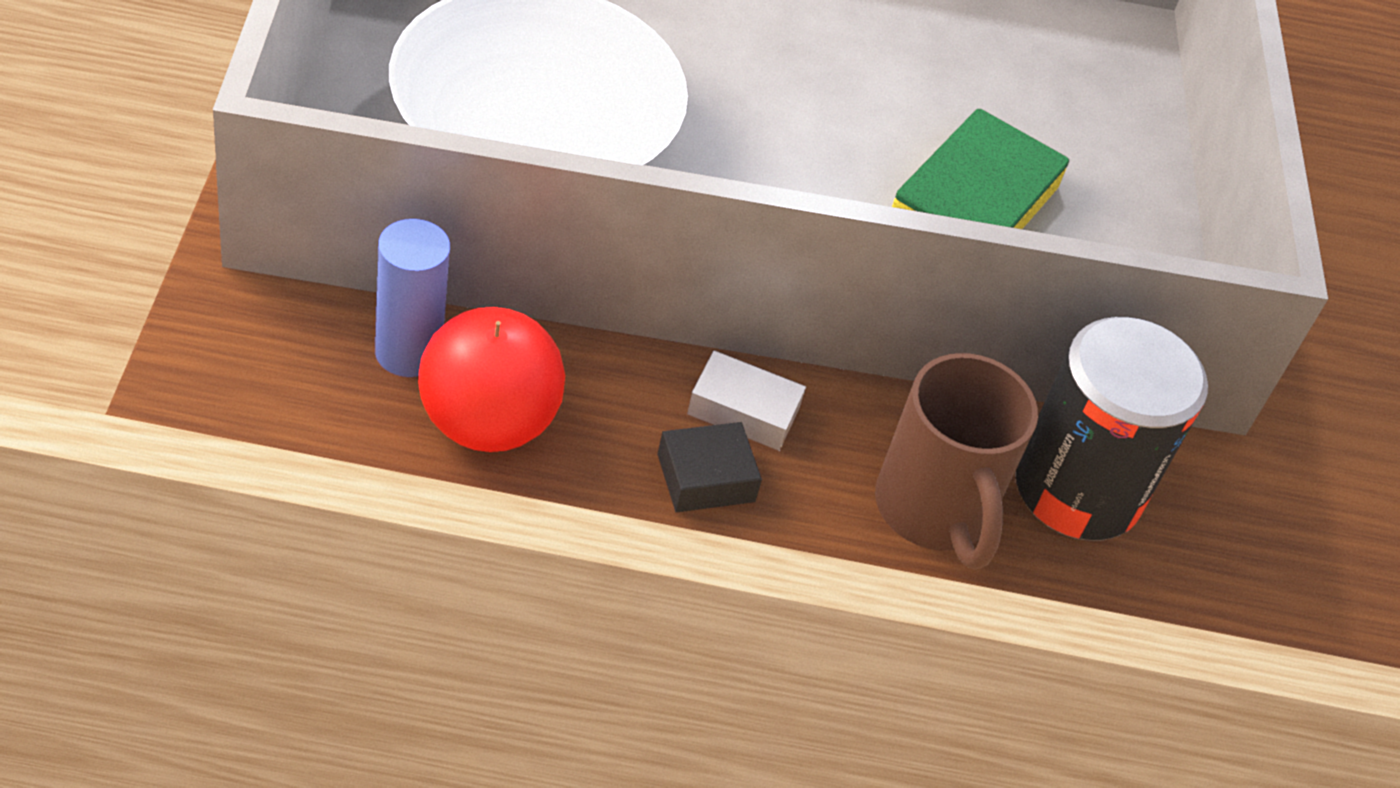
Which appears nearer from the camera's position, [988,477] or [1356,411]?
[988,477]

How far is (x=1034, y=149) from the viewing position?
3.960 feet

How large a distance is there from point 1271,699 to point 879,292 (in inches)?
18.17

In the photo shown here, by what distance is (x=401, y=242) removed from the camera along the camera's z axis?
996 millimetres

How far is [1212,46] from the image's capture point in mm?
1261

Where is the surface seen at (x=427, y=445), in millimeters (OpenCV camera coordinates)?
(-146, 28, 1024)

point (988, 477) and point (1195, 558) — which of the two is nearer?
point (988, 477)

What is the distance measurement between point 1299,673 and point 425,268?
0.517 meters

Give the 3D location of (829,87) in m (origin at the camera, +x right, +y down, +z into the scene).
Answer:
(0.085, -0.202, 1.254)

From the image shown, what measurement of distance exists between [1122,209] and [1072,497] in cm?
27.4

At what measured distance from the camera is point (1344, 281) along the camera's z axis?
121.6cm

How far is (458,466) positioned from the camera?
40.08 inches

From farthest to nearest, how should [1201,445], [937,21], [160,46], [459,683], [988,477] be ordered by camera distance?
[160,46] > [937,21] > [1201,445] > [988,477] > [459,683]

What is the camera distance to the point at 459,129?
116.9 centimetres

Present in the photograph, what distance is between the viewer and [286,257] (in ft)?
3.512

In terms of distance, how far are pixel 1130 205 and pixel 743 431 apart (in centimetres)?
34.7

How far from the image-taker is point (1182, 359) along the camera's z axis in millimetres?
996

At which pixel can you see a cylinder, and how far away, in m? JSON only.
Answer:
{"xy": [410, 293], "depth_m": 0.998}
